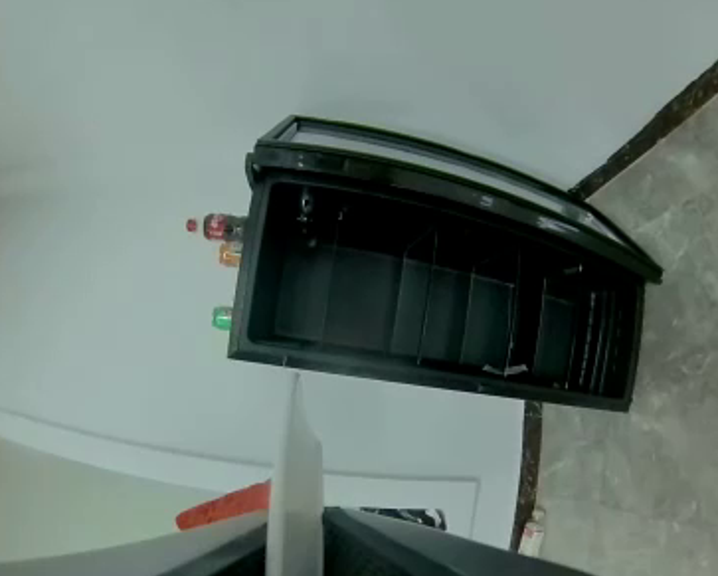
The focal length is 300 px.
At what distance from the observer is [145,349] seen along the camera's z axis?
0.776m

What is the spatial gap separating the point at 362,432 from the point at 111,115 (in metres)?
1.249

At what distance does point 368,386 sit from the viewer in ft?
2.898

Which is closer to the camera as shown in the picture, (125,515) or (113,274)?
(125,515)

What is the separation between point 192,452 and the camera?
71.3 cm

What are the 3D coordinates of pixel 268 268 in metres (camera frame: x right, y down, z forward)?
(-0.195, -0.047, 0.640)

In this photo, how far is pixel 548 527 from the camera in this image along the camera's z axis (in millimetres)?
760

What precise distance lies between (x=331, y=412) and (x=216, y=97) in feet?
3.177

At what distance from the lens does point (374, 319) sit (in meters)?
0.890

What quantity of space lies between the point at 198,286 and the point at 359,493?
822 millimetres

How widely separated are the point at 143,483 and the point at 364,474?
27.88 inches

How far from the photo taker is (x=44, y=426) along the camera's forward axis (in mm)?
615

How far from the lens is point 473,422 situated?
3.025ft

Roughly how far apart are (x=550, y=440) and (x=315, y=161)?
117.1 cm

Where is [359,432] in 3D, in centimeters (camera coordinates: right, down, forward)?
(0.7, 43.4, 83.7)

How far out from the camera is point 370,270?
916 millimetres

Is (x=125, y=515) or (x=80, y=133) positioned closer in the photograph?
(x=125, y=515)

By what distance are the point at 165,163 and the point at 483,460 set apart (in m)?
1.495

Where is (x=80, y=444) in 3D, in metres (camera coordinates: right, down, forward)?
(-0.902, 0.456, 0.630)

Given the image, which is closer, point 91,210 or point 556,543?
point 556,543

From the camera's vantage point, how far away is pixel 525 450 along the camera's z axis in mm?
945
